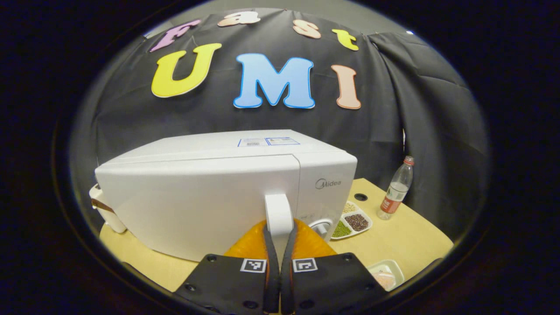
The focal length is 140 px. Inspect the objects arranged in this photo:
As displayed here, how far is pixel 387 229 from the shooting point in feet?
0.892

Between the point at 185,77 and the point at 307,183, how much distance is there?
0.627m

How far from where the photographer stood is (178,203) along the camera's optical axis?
0.392 feet

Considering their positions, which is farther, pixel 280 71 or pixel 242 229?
pixel 280 71

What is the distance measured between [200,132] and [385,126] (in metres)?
0.938

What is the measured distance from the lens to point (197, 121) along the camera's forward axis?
45.2 centimetres

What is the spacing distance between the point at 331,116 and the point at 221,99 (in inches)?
18.82

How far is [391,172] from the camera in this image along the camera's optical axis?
0.702 metres

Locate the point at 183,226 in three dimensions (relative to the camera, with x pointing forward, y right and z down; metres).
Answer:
(0.130, -0.126, 0.098)

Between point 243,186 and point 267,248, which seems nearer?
point 267,248

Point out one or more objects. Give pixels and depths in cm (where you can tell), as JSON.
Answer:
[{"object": "plastic bottle", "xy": [395, 190], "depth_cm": 28.5}, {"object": "white vertical door handle", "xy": [278, 208], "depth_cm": 12.2}, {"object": "white container", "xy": [103, 208]}, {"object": "white microwave", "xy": [209, 192], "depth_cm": 12.2}, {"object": "tray", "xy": [385, 276]}]

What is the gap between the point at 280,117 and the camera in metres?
0.536

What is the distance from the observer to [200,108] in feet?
1.446

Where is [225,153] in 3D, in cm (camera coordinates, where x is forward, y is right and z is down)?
(14.9, -6.2, -0.8)

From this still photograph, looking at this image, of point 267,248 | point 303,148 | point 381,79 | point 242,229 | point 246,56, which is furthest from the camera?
point 381,79

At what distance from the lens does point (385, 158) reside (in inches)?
26.16

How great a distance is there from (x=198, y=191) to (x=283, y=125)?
1.582 feet

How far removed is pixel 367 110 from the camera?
1.974 ft
